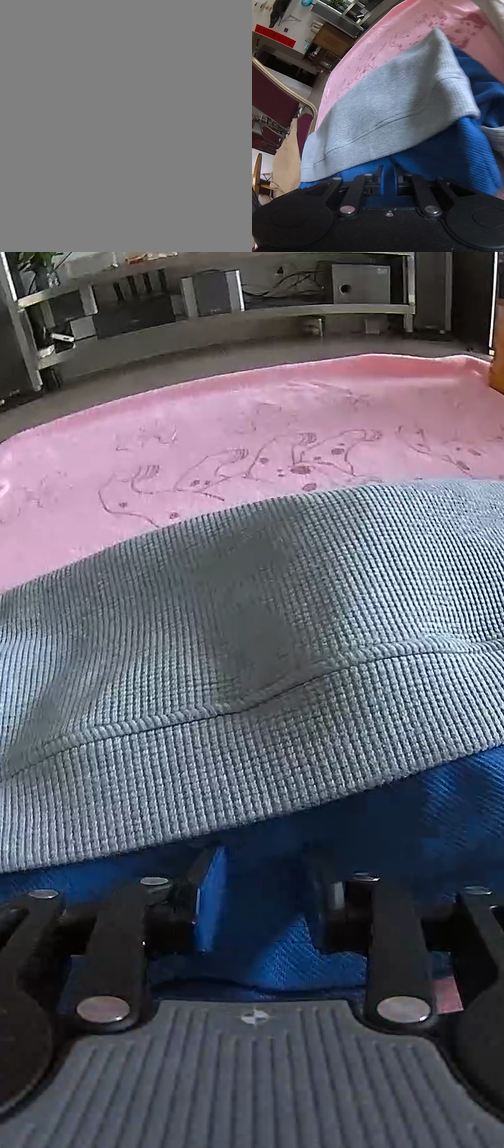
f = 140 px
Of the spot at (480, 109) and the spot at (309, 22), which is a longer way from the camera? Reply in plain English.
Comparing the spot at (309, 22) and the spot at (480, 109), the more distant object is the spot at (309, 22).
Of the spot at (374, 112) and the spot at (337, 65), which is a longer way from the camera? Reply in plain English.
Comparing the spot at (337, 65) and the spot at (374, 112), the more distant object is the spot at (337, 65).
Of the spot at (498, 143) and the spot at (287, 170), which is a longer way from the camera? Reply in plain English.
Comparing the spot at (287, 170) and the spot at (498, 143), the more distant object is the spot at (287, 170).
